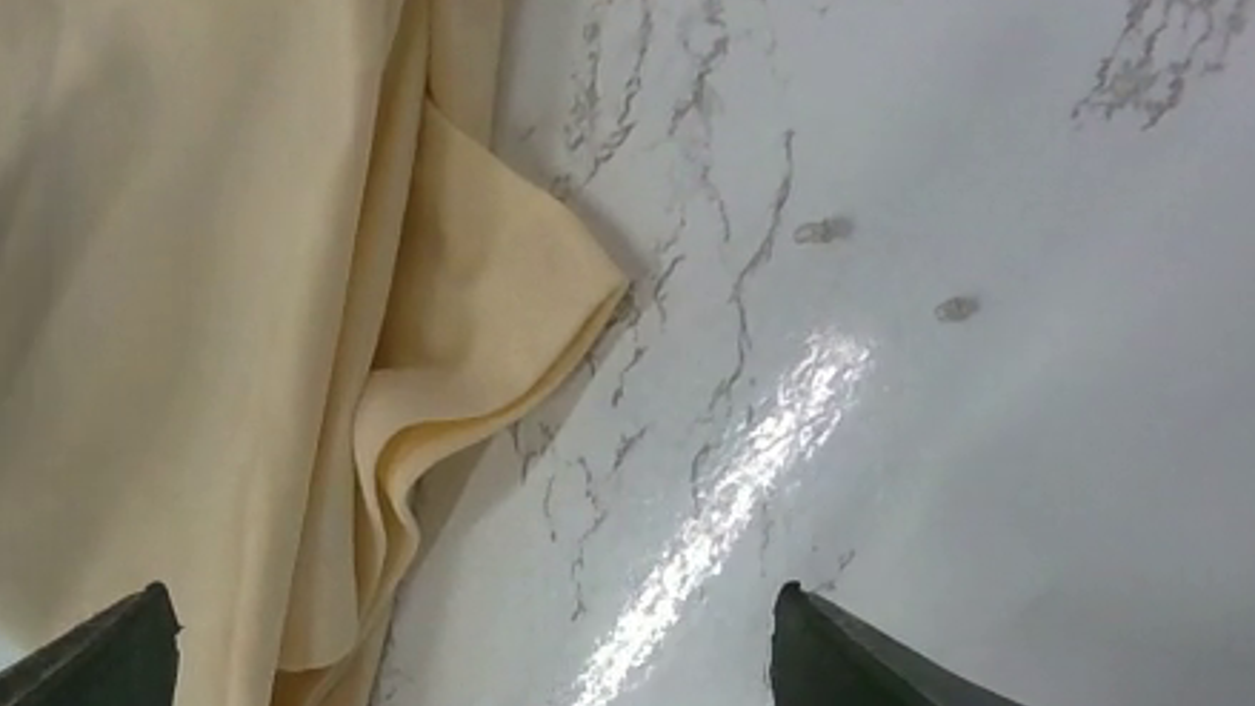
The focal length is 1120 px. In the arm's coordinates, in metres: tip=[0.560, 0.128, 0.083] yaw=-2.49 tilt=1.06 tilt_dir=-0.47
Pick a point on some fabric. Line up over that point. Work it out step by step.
Fabric: at (227, 275)
Going straight down, the gripper lands at: (705, 589)
Offset right in the picture ≈ -0.099 m
Offset up in the picture ≈ 0.067 m
Picture right, in the arm's axes = (cos(yaw), sin(yaw)) = (cos(-2.49), sin(-2.49)) = (-0.795, -0.606)
Picture up, in the arm's axes = (-sin(yaw), cos(yaw)) = (0.606, -0.795)
Move = offset right × picture right + offset up × picture up = -0.099 × (-0.795, -0.606) + 0.067 × (0.606, -0.795) = (0.119, 0.007) m
Target = tip + move = (0.560, 0.128) + (0.119, 0.007) = (0.679, 0.135) m
Distance to move = √(0.119² + 0.007²) = 0.119 m
Lined up before the move (within 0.02 m)? 0.119 ≥ 0.02, so no
